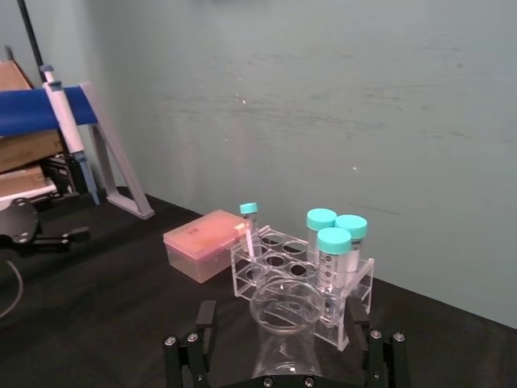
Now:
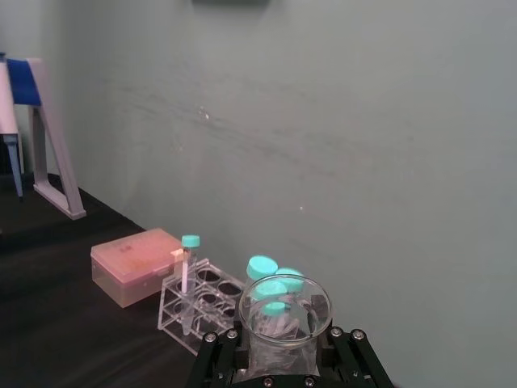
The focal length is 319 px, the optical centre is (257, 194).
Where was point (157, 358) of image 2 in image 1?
[240, 321]
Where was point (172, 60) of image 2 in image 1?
[201, 57]
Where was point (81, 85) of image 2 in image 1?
[128, 106]
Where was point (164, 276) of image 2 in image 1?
[232, 249]
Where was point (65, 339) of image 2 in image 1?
[157, 314]
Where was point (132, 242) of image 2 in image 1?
[197, 225]
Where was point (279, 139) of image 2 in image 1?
[318, 103]
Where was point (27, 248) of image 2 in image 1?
[112, 247]
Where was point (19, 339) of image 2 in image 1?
[121, 318]
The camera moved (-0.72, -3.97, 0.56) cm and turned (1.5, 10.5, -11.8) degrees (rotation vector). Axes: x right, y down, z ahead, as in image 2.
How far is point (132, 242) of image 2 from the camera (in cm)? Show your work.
Same point in image 1: (197, 225)
Lens distortion: small
With the camera's turn undone = (197, 225) rotated by (-1.5, -10.5, 11.8) degrees = (127, 215)
Shift in y = 215 - 242 = -27 px
Pixels from centre = 215 - 194 = 21 px
Depth = (focal length * move down - pixels from centre * move ahead) / shift = (319 * (-3.97) - 21 * 0.56) / (-27) = (-1266.43 - 11.76) / (-27) = -1278.19 / (-27) = 47.3 cm
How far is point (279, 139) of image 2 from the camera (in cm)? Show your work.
Same point in image 1: (318, 103)
Lens distortion: small
With the camera's turn undone = (318, 103) rotated by (-1.5, -10.5, 11.8) degrees = (275, 122)
Shift in y = 122 - 139 = -17 px
Pixels from centre = 122 - 194 = -72 px
Depth = (focal length * move down - pixels from centre * move ahead) / shift = (319 * (-3.97) - (-72) * 0.56) / (-17) = (-1266.43 - (-40.32)) / (-17) = -1226.11 / (-17) = 72.1 cm
